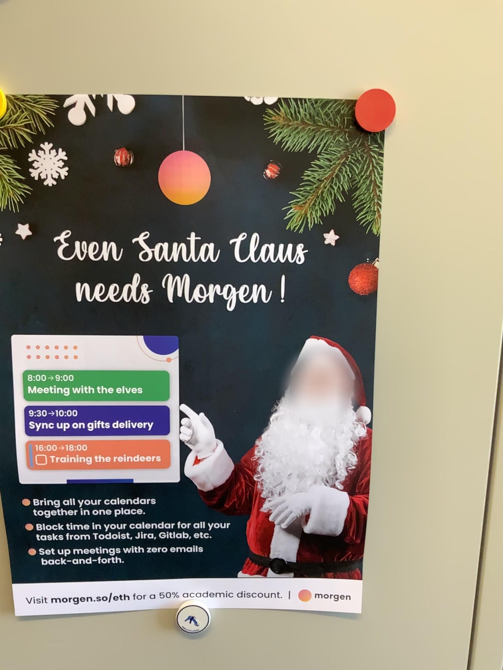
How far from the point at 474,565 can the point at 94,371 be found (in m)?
0.37

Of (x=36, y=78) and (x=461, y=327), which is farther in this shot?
(x=461, y=327)

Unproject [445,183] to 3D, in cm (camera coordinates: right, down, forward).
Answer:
(15, -11, 43)

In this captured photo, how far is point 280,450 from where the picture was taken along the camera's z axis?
45cm

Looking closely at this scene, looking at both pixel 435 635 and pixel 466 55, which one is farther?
pixel 435 635

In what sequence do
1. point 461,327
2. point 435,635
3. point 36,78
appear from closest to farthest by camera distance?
point 36,78 → point 461,327 → point 435,635

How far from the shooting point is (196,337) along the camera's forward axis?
433 millimetres

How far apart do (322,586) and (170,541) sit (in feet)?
0.45

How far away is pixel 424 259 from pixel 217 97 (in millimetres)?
198

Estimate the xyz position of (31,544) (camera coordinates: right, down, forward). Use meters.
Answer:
(-0.18, 0.18, 0.47)

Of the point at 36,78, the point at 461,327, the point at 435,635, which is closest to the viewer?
the point at 36,78

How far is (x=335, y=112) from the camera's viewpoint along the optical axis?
0.41 meters

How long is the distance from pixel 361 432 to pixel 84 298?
24 cm

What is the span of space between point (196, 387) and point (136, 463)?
79 mm

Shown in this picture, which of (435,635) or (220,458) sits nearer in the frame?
(220,458)

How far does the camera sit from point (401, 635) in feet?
1.64

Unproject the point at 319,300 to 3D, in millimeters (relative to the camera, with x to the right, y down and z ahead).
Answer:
(54, -21, 436)

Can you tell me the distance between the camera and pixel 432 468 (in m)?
0.47

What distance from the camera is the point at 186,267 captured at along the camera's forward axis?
42cm

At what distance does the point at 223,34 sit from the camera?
0.40 meters

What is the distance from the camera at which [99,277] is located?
425mm

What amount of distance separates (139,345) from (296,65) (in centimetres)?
24

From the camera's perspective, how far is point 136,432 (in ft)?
1.45
